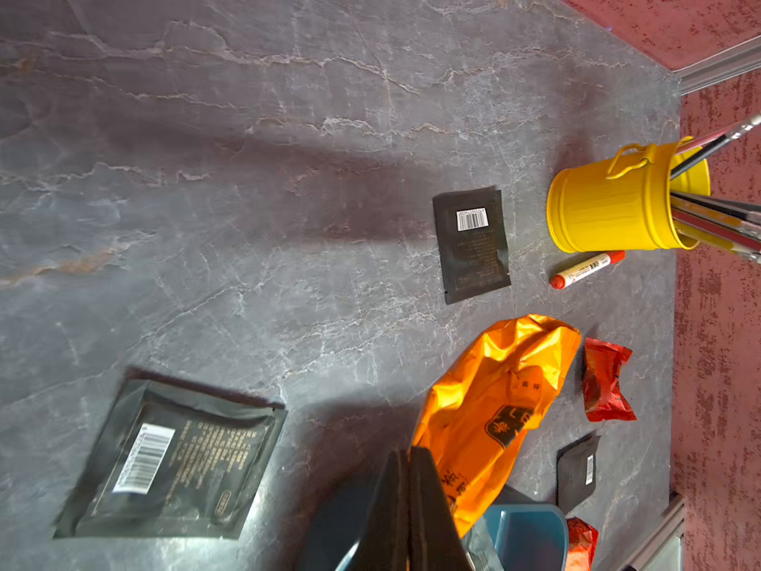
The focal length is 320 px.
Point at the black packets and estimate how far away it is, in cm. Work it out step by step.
Position in the image: (173, 459)
Edge pixels: (95, 442), (252, 504)
Size in the image = √((252 - 95)² + (504 - 442)²) = 169 px
Real size ≈ 9.4 cm
Depth = focal length · real size / size in the image = 320 · 9.4 / 169 = 17.8 cm
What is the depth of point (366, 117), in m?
0.242
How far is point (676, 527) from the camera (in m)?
0.606
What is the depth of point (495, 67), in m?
0.310
